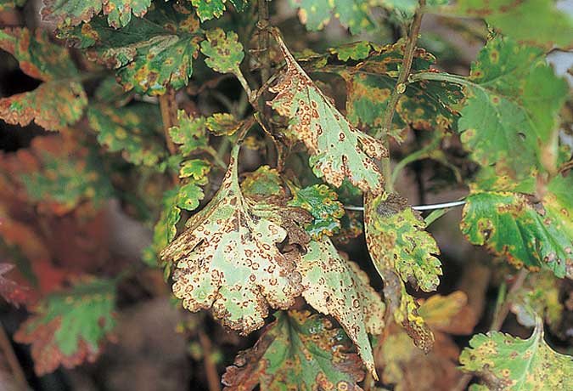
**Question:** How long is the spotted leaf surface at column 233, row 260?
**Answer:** about 6.5 cm

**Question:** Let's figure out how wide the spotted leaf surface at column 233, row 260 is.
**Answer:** about 4.3 cm

